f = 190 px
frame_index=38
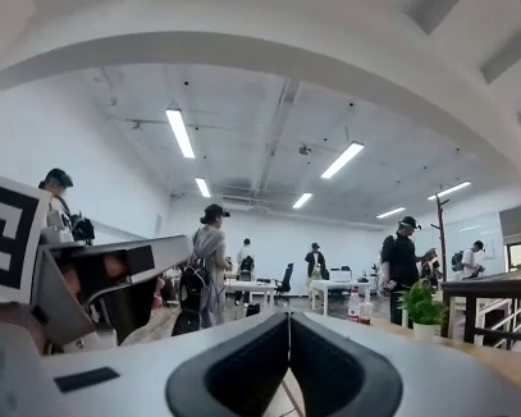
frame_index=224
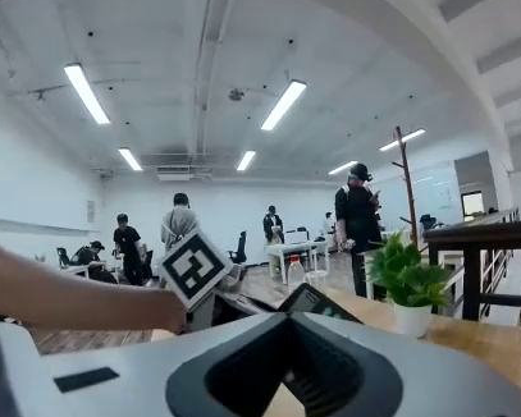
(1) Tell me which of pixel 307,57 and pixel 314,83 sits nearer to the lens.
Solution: Going with pixel 307,57.
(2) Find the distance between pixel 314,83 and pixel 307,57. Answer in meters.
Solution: About 0.6 m, straight-line.
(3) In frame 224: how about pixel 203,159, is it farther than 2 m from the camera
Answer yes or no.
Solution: yes
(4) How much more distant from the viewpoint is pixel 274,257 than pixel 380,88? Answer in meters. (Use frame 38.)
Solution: 5.0 m farther.
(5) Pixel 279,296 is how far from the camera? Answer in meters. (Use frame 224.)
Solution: Pixel 279,296 sits about 3.5 m away.
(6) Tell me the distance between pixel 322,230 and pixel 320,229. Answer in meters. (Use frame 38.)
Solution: Approximately 0.1 m.
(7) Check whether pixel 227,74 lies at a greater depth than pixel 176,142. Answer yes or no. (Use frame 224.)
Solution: no
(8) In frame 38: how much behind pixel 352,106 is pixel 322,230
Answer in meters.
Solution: Approximately 3.4 m.
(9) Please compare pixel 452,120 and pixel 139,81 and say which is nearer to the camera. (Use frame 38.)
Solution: It looks like pixel 452,120 is nearer.
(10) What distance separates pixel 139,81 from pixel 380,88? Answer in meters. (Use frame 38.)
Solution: I get 3.3 m.
